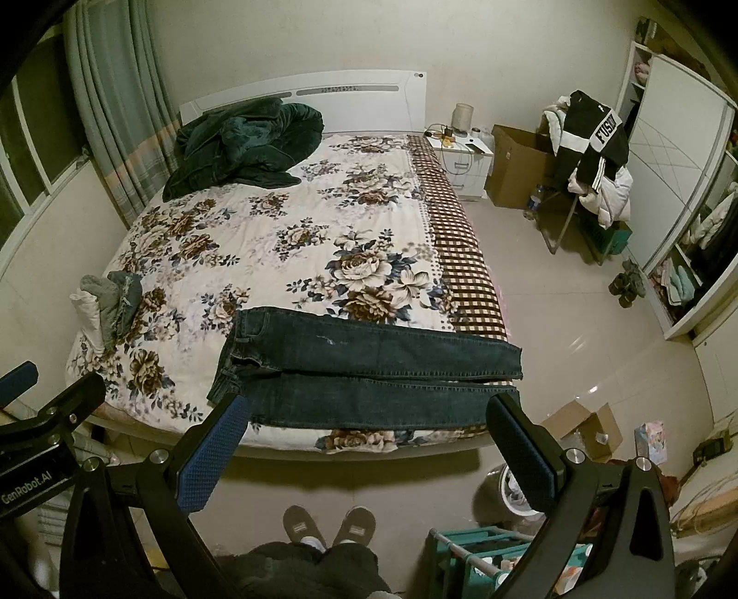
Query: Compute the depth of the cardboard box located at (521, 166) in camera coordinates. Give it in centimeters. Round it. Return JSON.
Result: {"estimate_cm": 162}
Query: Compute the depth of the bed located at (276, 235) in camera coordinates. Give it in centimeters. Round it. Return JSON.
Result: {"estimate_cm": 105}
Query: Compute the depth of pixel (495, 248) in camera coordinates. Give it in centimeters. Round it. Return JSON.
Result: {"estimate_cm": 172}
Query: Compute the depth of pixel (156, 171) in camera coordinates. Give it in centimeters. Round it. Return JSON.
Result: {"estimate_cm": 144}
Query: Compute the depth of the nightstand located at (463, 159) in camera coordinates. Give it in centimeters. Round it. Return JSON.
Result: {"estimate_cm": 167}
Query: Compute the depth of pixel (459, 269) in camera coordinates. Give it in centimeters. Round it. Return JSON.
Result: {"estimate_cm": 92}
